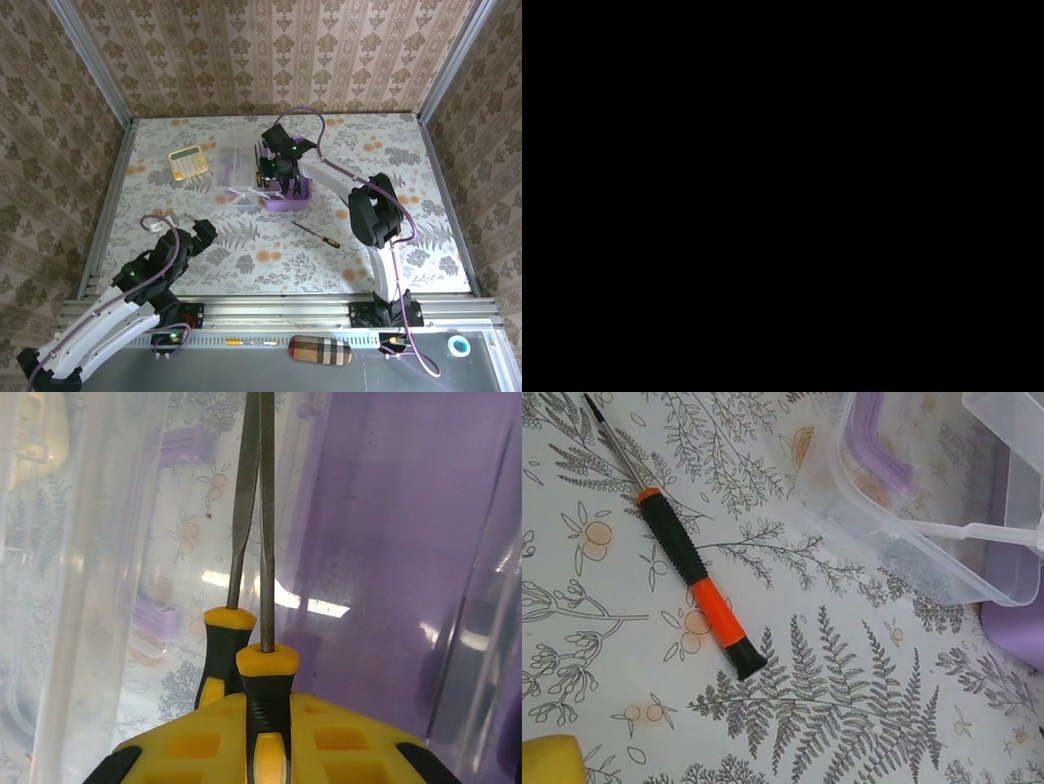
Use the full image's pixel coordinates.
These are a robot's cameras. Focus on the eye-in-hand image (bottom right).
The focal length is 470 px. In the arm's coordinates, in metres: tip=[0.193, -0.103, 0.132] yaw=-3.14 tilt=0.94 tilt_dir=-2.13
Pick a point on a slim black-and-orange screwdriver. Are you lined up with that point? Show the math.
Slim black-and-orange screwdriver: at (691, 582)
Spot straight below the gripper: (641, 743)
Offset right in the picture: about 0.013 m
Offset up in the picture: about 0.069 m
Picture right, in the arm's axes = (cos(yaw), sin(yaw)) = (cos(-3.14), sin(-3.14)) = (-1.000, -0.002)
Picture up, in the arm's axes = (-sin(yaw), cos(yaw)) = (0.002, -1.000)
Move = offset right * picture right + offset up * picture up = 0.013 * (-1.000, -0.002) + 0.069 * (0.002, -1.000) = (-0.013, -0.069) m
Target = tip + move = (0.193, -0.103) + (-0.013, -0.069) = (0.180, -0.172) m
Distance to move = sqrt((-0.013)^2 + (-0.069)^2) = 0.070 m
Lined up (within 0.02 m)? 0.070 >= 0.02, so no
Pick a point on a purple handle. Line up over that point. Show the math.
Purple handle: at (868, 413)
Spot straight below the gripper: (641, 743)
Offset right in the picture: about 0.127 m
Offset up in the picture: about 0.206 m
Picture right, in the arm's axes = (cos(yaw), sin(yaw)) = (cos(-3.14), sin(-3.14)) = (-1.000, -0.002)
Picture up, in the arm's axes = (-sin(yaw), cos(yaw)) = (0.002, -1.000)
Move = offset right * picture right + offset up * picture up = 0.127 * (-1.000, -0.002) + 0.206 * (0.002, -1.000) = (-0.127, -0.206) m
Target = tip + move = (0.193, -0.103) + (-0.127, -0.206) = (0.066, -0.309) m
Distance to move = sqrt((-0.127)^2 + (-0.206)^2) = 0.242 m
Lined up before moving (within 0.02 m)? 0.242 >= 0.02, so no
